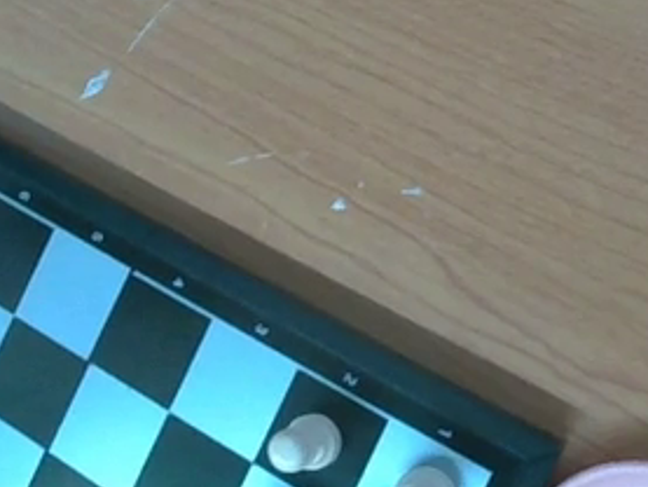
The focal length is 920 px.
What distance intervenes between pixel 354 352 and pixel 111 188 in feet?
0.354

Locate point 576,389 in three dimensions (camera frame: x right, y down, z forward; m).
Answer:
(0.074, 0.043, 0.268)

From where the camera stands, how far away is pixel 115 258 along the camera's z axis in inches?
11.89

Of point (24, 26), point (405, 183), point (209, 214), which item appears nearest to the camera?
point (405, 183)

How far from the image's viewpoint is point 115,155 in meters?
0.322

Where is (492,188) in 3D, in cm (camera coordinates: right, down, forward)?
(5.2, -1.7, 27.8)

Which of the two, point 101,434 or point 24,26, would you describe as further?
point 24,26

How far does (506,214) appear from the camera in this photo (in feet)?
0.907

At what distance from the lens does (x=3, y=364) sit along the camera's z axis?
314 mm

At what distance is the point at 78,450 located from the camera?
303 mm

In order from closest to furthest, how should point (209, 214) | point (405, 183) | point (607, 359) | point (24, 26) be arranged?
point (607, 359), point (405, 183), point (209, 214), point (24, 26)

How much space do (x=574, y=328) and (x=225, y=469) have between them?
0.369 ft

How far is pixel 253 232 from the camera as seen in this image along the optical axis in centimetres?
30.4

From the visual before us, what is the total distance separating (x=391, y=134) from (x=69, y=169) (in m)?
0.117

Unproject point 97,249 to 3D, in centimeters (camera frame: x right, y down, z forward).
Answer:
(-7.3, 0.1, 30.4)

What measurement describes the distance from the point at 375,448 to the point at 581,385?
0.063m

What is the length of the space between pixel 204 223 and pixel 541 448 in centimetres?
13.0

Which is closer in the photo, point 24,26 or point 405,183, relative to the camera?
point 405,183

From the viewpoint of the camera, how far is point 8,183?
317 millimetres

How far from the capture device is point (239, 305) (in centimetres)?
28.7

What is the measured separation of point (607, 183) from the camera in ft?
0.875

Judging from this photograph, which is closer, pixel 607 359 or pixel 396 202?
pixel 607 359

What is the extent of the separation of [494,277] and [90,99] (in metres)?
0.156
